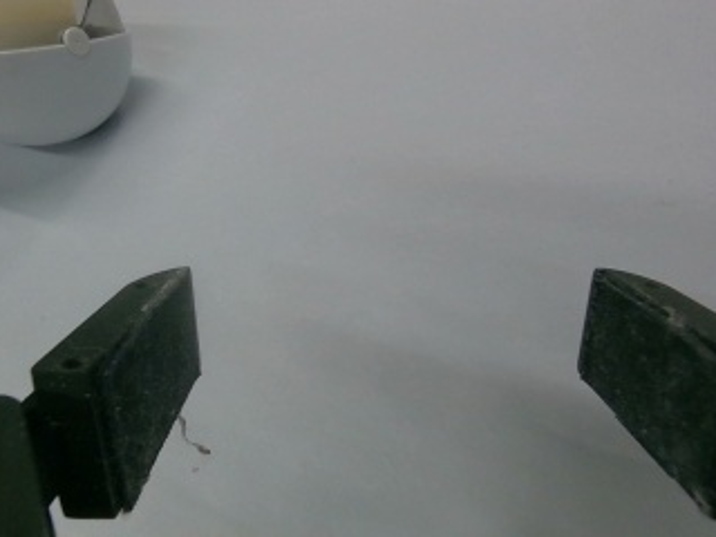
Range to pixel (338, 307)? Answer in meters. 0.148 m
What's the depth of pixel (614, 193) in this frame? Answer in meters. 0.148 m
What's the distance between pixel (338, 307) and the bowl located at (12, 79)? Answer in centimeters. 15.3 cm
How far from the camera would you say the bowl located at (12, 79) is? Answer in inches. 7.1 in
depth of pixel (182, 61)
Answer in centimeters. 24.9 cm
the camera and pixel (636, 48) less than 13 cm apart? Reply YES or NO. NO
